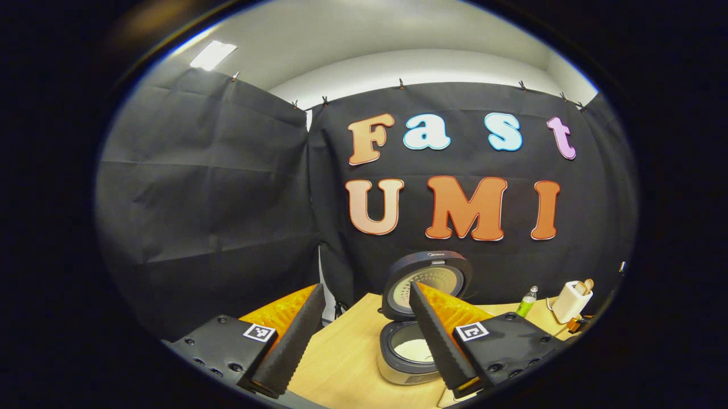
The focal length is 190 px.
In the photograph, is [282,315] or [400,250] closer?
[282,315]

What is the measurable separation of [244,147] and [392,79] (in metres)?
0.983

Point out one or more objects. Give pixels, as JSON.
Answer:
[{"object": "rice cooker", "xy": [406, 352]}]

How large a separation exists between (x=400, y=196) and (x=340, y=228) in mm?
466

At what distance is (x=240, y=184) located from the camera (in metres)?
0.676

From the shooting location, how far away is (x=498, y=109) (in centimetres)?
60.3

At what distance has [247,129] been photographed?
0.690 meters

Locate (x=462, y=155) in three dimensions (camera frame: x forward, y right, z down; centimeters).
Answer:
(71.4, 44.5, -26.7)

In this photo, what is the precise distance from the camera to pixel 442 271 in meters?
0.375

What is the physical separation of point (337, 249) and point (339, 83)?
1.356 m

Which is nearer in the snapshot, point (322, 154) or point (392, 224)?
point (392, 224)

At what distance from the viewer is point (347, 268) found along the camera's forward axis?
3.827ft

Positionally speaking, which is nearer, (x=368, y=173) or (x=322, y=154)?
(x=368, y=173)

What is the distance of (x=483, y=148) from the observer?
0.666 meters

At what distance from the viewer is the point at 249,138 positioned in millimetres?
711

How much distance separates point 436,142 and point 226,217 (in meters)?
1.026

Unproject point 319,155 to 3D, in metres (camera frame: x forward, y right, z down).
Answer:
(1.094, -0.290, -0.374)

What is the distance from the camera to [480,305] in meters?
0.635
